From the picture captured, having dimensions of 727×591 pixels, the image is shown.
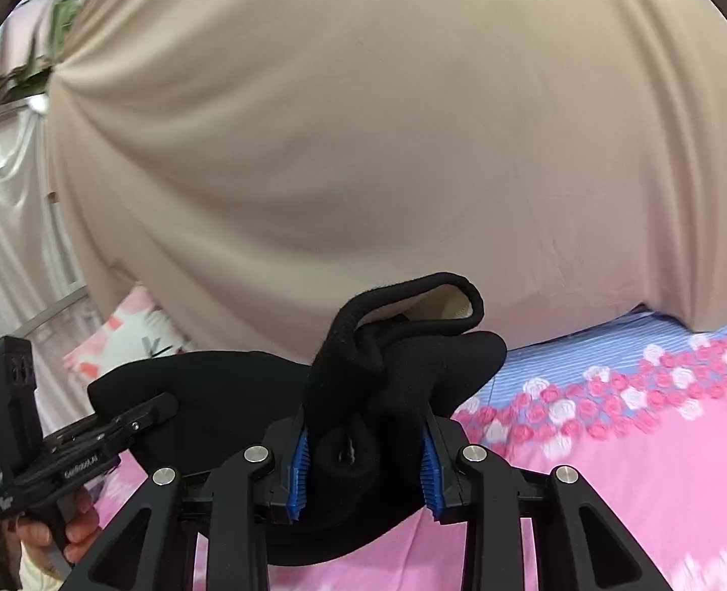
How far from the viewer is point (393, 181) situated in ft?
1.005

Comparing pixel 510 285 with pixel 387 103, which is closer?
pixel 387 103

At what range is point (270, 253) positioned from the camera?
0.401 metres

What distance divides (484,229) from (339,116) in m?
0.189

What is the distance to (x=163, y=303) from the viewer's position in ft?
2.177

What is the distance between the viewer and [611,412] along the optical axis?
0.271 metres

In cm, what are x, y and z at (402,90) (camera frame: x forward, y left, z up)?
(25.6, -3.7, 19.9)

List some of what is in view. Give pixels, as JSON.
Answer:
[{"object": "pants", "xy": [374, 381]}]

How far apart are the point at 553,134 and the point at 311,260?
1.027 feet

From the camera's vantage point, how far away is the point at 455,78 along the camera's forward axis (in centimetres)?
23.7

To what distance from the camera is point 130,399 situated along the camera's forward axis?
0.173 m

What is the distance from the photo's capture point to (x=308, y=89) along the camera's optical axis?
0.273m

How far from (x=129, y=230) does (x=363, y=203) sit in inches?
20.24

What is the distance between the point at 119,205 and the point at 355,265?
502 mm

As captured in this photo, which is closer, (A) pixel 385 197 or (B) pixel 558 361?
(A) pixel 385 197

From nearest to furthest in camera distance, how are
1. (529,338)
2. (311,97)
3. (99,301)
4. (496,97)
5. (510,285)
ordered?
(496,97), (311,97), (510,285), (529,338), (99,301)

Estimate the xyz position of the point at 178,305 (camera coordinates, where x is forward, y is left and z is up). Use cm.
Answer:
(61.2, 41.0, -1.6)

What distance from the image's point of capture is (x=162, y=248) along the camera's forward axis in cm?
50.3
